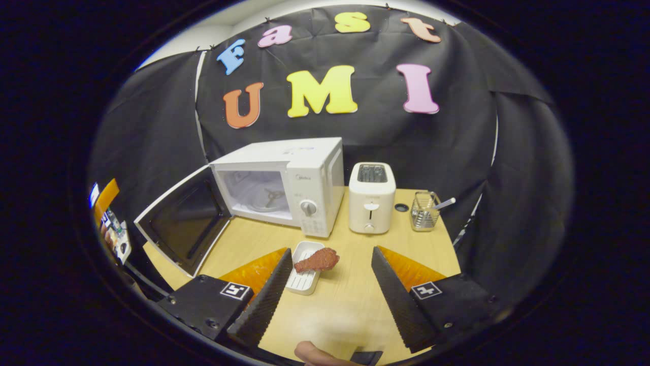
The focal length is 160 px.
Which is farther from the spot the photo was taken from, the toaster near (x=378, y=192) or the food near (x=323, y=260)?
The toaster
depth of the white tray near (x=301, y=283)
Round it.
12 in
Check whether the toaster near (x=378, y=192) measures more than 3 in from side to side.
Yes
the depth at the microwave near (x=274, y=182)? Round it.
27 in
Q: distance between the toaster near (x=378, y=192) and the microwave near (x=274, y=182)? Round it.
19 in
